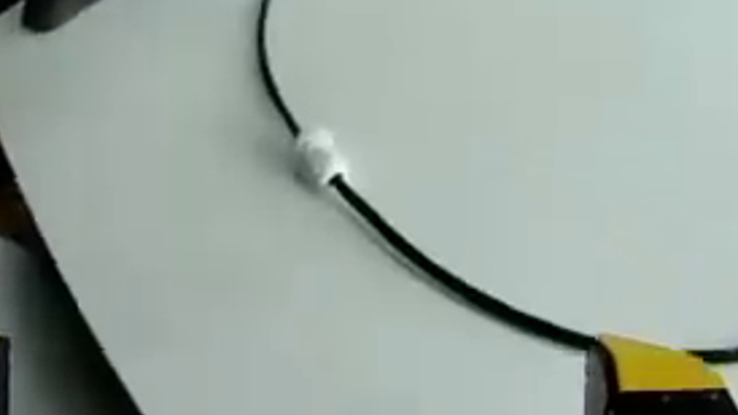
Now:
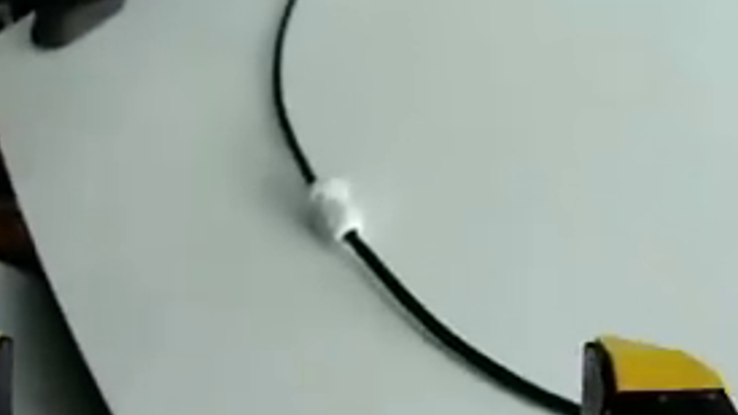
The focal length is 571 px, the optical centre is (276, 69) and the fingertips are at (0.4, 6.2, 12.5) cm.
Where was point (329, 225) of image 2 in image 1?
[315, 172]
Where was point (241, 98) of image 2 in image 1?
[227, 66]
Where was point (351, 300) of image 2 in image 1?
[340, 243]
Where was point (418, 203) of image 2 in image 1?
[401, 162]
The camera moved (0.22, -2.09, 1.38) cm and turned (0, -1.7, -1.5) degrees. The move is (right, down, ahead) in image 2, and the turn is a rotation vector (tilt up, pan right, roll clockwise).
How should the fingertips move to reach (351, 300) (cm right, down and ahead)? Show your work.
Match in image 1: (340, 243)
Lens distortion: too large to triangulate
Depth by eye ≈ 24.0 cm
Right of the camera ≈ 3.4 cm
Down from the camera ≈ 10.4 cm
From the fingertips = (right, down, depth) − fingertips = (3.4, 10.4, 24.0) − (0.4, 6.2, 12.5) = (3.0, 4.2, 11.5) cm
Would closing now pinch that exact spot? no
